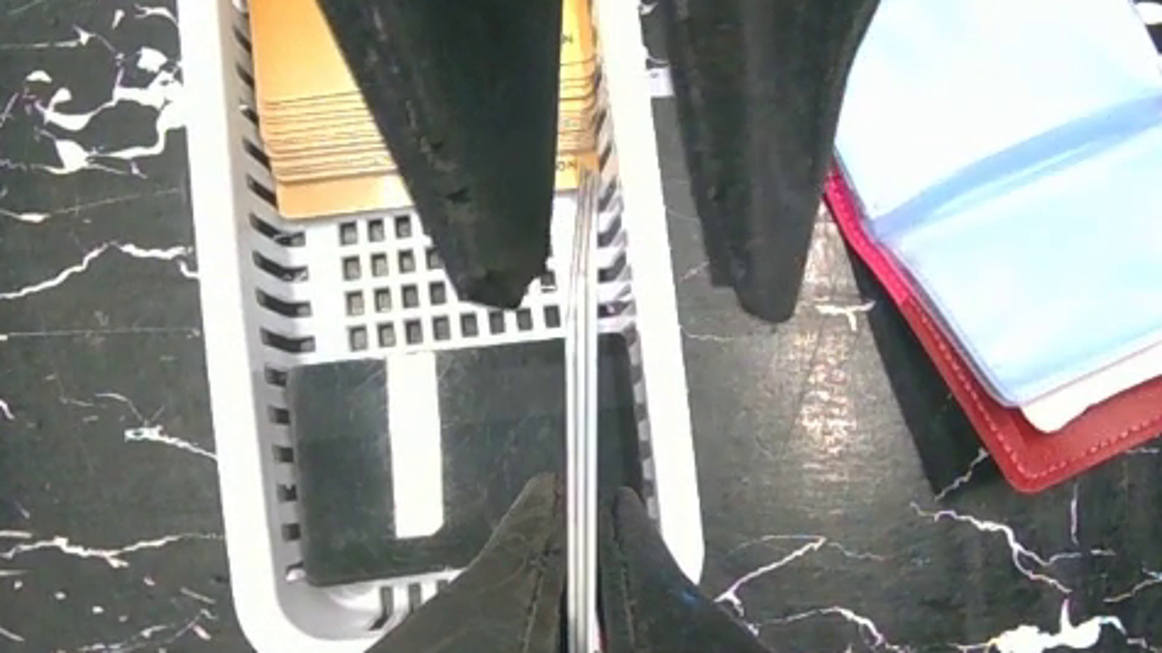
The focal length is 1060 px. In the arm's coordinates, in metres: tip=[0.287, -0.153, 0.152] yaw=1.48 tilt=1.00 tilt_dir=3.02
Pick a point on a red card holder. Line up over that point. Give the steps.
Red card holder: pixel (1040, 458)
Spot straight below the gripper: (563, 510)
Error right in the image ≈ 0.114 m
Error up in the image ≈ 0.013 m
Image right, in the arm's axes = (cos(yaw), sin(yaw)) = (cos(1.48), sin(1.48)) = (0.091, 0.996)
Image up, in the arm's axes = (-sin(yaw), cos(yaw)) = (-0.996, 0.091)
Move = error right * image right + error up * image up = 0.114 * (0.091, 0.996) + 0.013 * (-0.996, 0.091) = (-0.003, 0.115) m
New position = tip + move = (0.287, -0.153) + (-0.003, 0.115) = (0.284, -0.038) m
Distance to move = sqrt((-0.003)^2 + 0.115^2) = 0.115 m
Lined up to begin with (within 0.02 m)? 0.115 >= 0.02, so no
